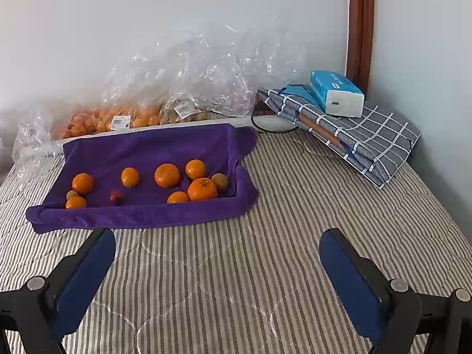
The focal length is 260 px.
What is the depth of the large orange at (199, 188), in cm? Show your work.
Physical span ≈ 4.2 cm
Endpoints: (187, 191), (216, 186)
Span in pixels = √((216 - 187)² + (191 - 186)²) = 29 px
Depth = focal length × physical span / span in pixels = 260 × 4.2 / 29 = 37.7 cm
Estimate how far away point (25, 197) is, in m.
0.437
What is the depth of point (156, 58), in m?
0.589
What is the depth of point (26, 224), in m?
0.377
